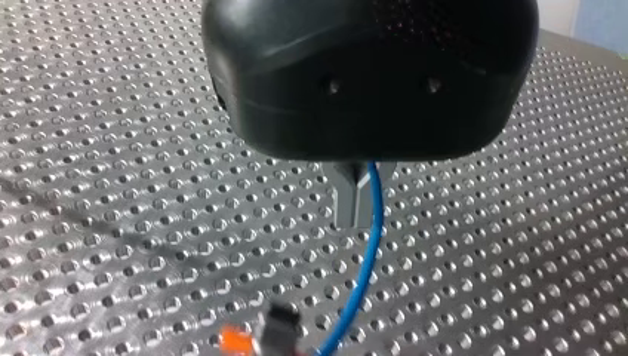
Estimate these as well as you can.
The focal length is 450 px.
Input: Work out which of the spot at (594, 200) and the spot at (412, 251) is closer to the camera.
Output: The spot at (412, 251).
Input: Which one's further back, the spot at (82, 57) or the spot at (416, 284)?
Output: The spot at (82, 57).
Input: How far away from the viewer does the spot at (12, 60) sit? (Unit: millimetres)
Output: ~361 mm.
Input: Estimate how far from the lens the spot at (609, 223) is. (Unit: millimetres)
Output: ~363 mm.
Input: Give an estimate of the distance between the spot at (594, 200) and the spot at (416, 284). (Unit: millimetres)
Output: ~202 mm.
